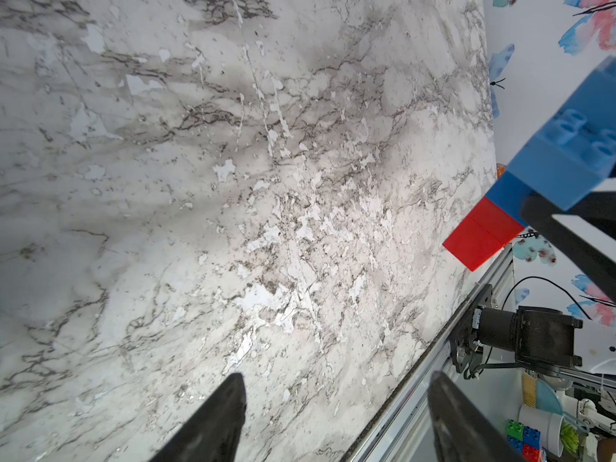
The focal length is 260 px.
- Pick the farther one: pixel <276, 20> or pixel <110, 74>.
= pixel <276, 20>
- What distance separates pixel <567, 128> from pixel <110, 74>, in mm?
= 222
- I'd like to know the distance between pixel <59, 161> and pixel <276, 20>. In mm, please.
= 174
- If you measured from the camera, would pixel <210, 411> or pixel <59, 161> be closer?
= pixel <210, 411>
